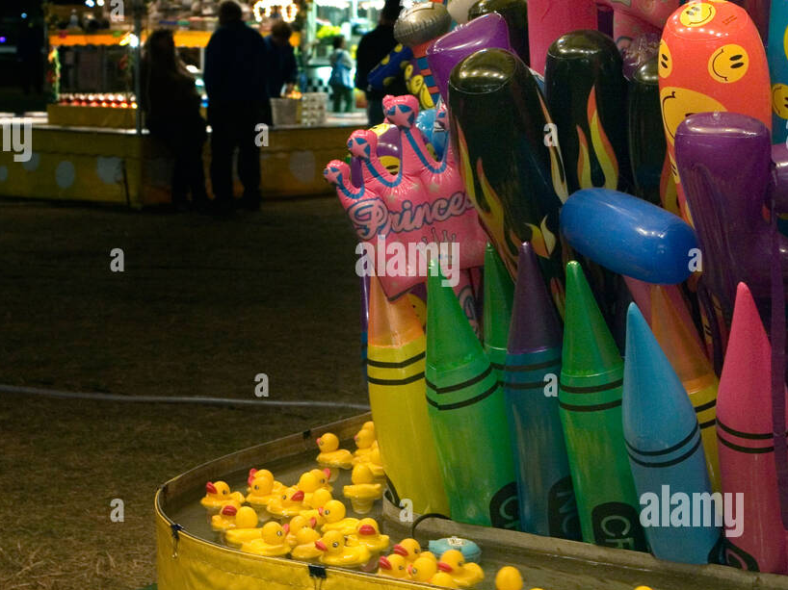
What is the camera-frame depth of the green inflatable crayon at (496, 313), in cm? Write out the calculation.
Edges: (498, 254), (496, 376)
Physical size parallel to the image plane ≈ 20.5 cm
Size in pixels = sqrt((498 - 496)^2 + (376 - 254)^2) = 122 px
Focal length ≈ 1430 px
Distance = focal length * physical size / size in pixels = 1430 * 20.5 / 122 = 240.3 cm
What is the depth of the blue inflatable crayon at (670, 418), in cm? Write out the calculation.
Edges: (634, 304), (689, 564)
Physical size parallel to the image plane ≈ 39.3 cm
Size in pixels = sqrt((689 - 634)^2 + (564 - 304)^2) = 266 px
Distance = focal length * physical size / size in pixels = 1430 * 39.3 / 266 = 211.3 cm
